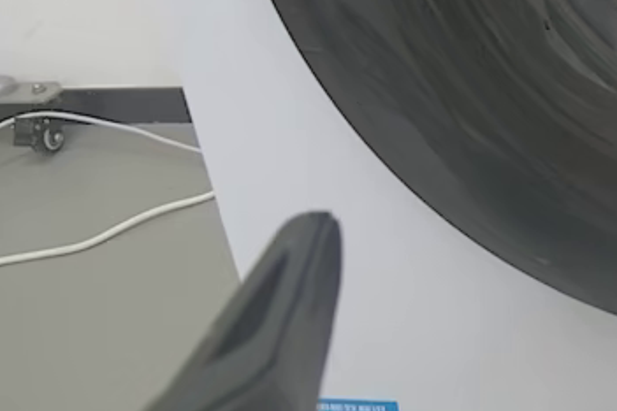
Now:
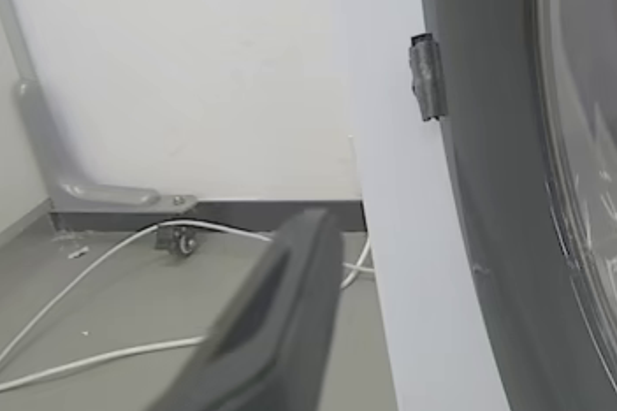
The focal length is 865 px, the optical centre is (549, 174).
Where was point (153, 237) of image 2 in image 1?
[11, 132]
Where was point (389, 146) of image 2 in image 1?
[207, 13]
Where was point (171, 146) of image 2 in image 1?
[25, 26]
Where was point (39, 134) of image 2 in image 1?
out of view
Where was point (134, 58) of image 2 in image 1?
out of view
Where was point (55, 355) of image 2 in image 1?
out of view
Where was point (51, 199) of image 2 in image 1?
out of view
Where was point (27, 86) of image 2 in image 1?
out of view
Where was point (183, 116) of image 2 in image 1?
out of view
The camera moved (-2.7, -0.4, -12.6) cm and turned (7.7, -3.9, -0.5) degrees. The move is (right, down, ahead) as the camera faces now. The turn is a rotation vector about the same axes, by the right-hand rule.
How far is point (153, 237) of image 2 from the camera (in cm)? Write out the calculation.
Match in image 1: (11, 132)
Lens distortion: small
Without the rotation = (11, 132) rotated by (-7.7, 3.9, 0.5) degrees = (88, 244)
Shift in x = 88 − 153 = -65 px
Pixels from centre = 88 − 549 = -461 px
Depth = (focal length × move right − pixels from centre × move ahead) / shift = (865 × (-2.7) − (-461) × (-12.6)) / (-65) = (-2335.5 − 5808.6) / (-65) = -8144.1 / (-65) = 125.3 cm
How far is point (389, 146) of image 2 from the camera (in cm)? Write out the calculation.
Match in image 1: (207, 13)
Lens distortion: small
Without the rotation = (207, 13) rotated by (-7.7, 3.9, 0.5) degrees = (279, 131)
Shift in x = 279 − 389 = -110 px
Pixels from centre = 279 − 549 = -270 px
Depth = (focal length × move right − pixels from centre × move ahead) / shift = (865 × (-2.7) − (-270) × (-12.6)) / (-110) = (-2335.5 − 3402) / (-110) = -5737.5 / (-110) = 52.2 cm
